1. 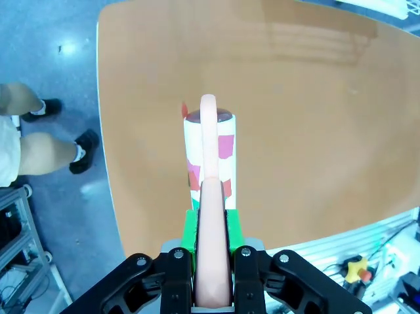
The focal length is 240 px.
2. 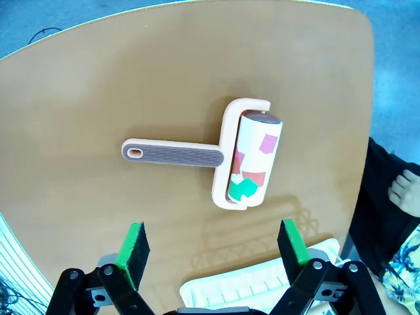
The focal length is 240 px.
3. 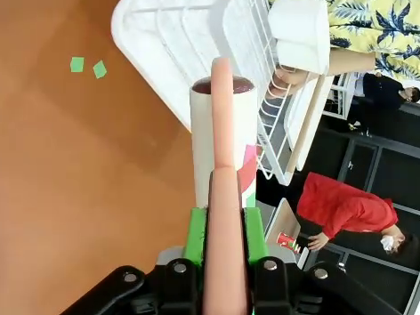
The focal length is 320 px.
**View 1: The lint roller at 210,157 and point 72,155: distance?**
Roughly 1065 millimetres.

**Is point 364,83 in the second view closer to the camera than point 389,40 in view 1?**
Yes.

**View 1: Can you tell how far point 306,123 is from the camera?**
Roughly 495 millimetres.

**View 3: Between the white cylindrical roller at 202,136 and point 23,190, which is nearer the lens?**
The white cylindrical roller at 202,136.

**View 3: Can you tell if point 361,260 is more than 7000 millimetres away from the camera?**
No.

